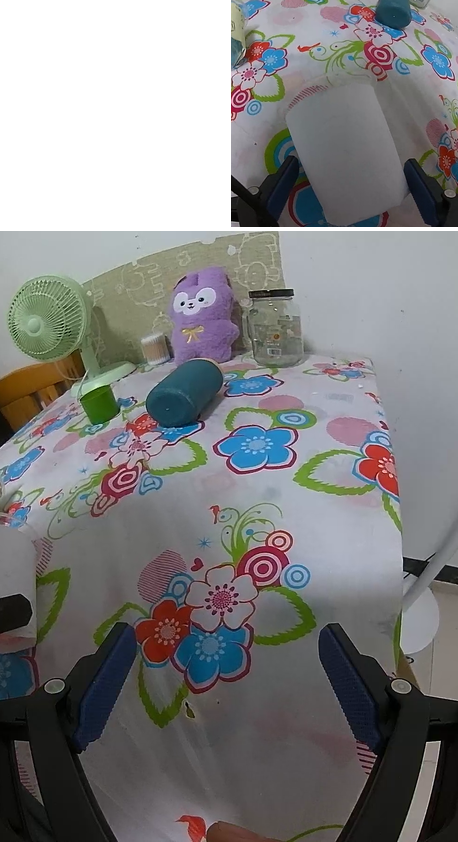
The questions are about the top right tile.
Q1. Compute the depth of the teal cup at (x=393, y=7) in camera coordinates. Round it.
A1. Roughly 0.22 meters from the viewpoint.

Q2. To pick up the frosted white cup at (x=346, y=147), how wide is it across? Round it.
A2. Something like 0.06 meters.

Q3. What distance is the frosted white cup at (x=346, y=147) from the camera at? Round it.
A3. I'd estimate 0.09 meters.

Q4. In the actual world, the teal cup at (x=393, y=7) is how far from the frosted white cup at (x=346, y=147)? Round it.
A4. They're about 0.25 meters apart.

